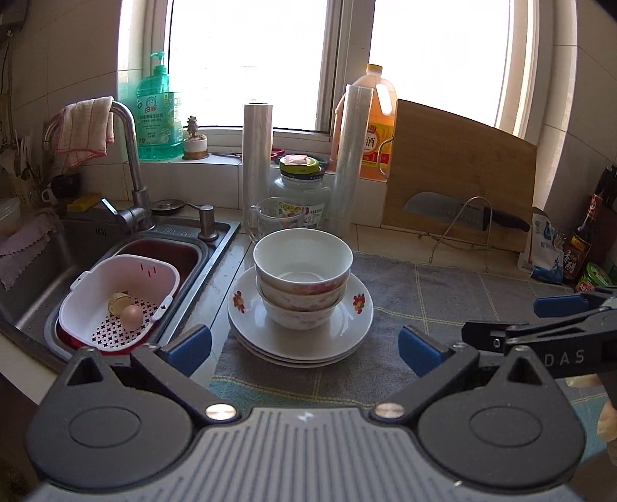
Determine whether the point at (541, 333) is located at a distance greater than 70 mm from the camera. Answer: yes
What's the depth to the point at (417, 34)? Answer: Maybe 49.2 cm.
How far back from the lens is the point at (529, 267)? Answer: Looks like 53.8 cm.
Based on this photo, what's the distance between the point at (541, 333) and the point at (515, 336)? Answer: It's about 1.6 cm.
